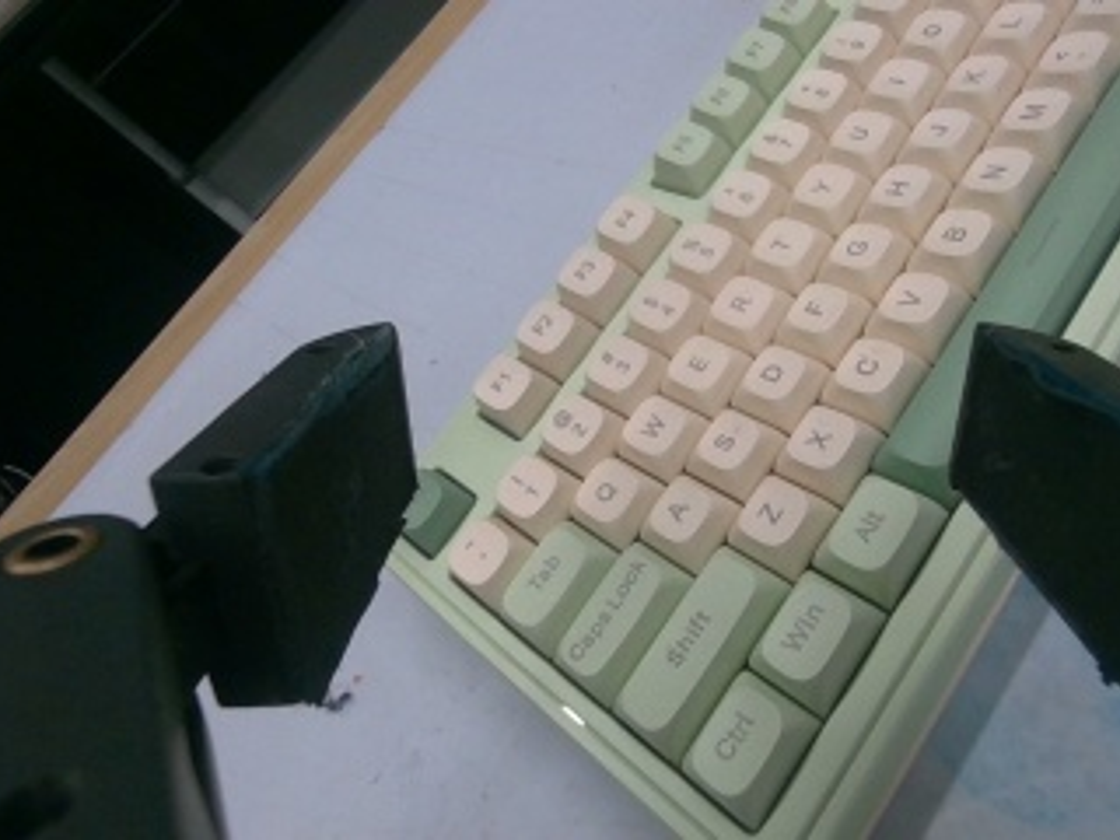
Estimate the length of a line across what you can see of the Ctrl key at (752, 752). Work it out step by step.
Actual size ~ 1.6 cm
Endpoints: (709, 724), (788, 776)
Size in pixels = sqrt((788 - 709)**2 + (776 - 724)**2) = 95 px
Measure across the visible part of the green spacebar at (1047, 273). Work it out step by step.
Actual size ~ 1.8 cm
Endpoints: (1008, 249), (1083, 296)
Size in pixels = sqrt((1083 - 1008)**2 + (296 - 249)**2) = 89 px
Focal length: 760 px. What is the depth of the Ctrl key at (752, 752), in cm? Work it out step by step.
Depth = focal length * actual size / size in pixels = 760 * 1.6 / 95 = 12.8 cm
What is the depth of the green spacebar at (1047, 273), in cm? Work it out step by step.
Depth = focal length * actual size / size in pixels = 760 * 1.8 / 89 = 15.4 cm
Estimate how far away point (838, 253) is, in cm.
18.0
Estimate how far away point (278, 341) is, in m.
0.344
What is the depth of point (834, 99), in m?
0.203
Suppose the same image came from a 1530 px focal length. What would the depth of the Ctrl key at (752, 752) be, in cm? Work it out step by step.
Depth = focal length * actual size / size in pixels = 1530 * 1.6 / 95 = 25.8 cm
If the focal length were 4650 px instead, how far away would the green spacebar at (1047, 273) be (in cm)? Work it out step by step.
Depth = focal length * actual size / size in pixels = 4650 * 1.8 / 89 = 94.0 cm
